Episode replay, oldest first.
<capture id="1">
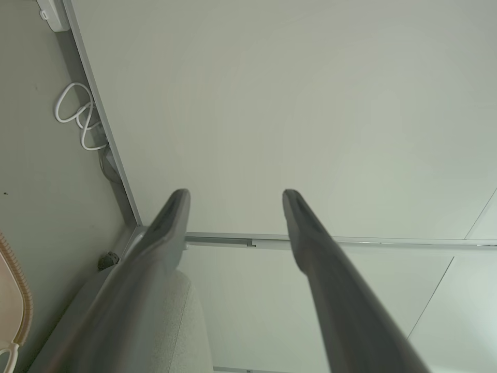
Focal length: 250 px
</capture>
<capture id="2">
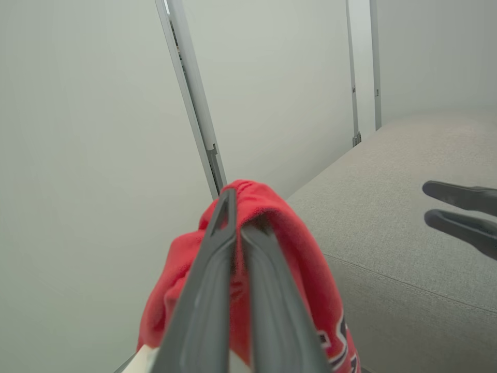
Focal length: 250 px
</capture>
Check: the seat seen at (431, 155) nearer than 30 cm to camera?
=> No
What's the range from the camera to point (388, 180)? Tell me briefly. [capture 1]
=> Around 77.5 cm.
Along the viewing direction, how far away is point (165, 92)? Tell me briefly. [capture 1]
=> Around 66.3 cm.
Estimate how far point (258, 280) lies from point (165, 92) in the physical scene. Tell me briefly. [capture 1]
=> Estimated: 82.1 cm.
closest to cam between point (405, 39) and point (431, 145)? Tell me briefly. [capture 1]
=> Should be point (405, 39).
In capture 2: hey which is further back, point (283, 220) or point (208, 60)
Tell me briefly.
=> I think point (208, 60).
